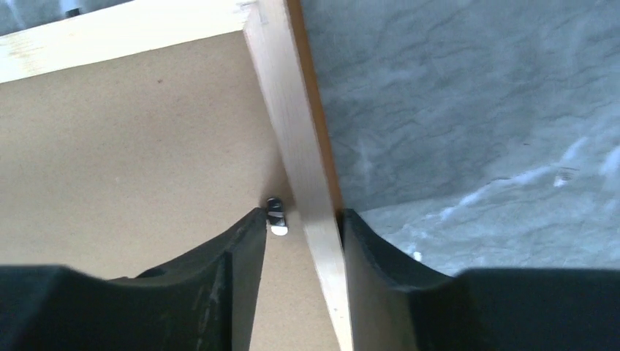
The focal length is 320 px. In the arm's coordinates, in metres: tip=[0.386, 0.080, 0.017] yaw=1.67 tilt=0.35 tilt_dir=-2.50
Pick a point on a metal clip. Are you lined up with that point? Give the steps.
Metal clip: at (275, 216)
Where the gripper would land: (303, 213)
Error right in the image ≈ -0.014 m
Error up in the image ≈ -0.005 m
Image right, in the arm's axes = (cos(yaw), sin(yaw)) = (cos(1.67), sin(1.67)) = (-0.099, 0.995)
Image up, in the arm's axes = (-sin(yaw), cos(yaw)) = (-0.995, -0.099)
Move = error right * image right + error up * image up = -0.014 * (-0.099, 0.995) + (-0.005) * (-0.995, -0.099) = (0.006, -0.013) m
New position = tip + move = (0.386, 0.080) + (0.006, -0.013) = (0.392, 0.067) m
Length of the move = sqrt(0.006^2 + (-0.013)^2) = 0.014 m
Lined up (within 0.02 m)? 0.014 < 0.02, so yes
